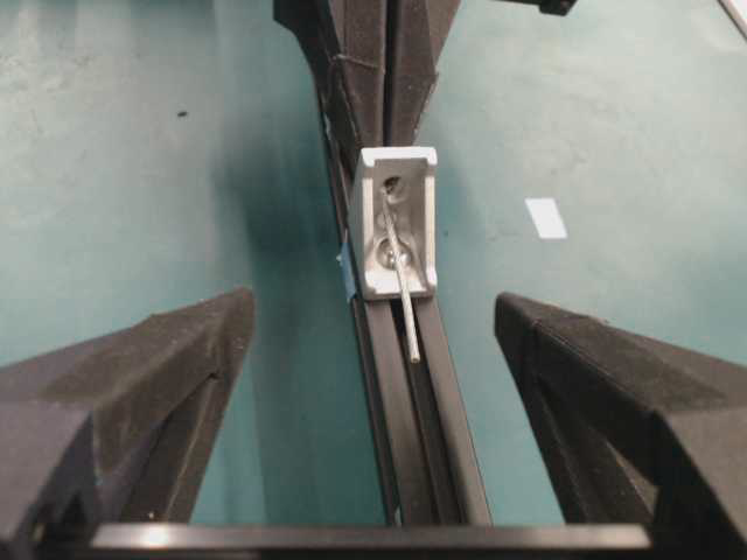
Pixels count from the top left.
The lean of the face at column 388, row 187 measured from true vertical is 5°.
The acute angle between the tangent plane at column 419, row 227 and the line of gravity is 11°.
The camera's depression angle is 54°.
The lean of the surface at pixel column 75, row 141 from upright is 90°.
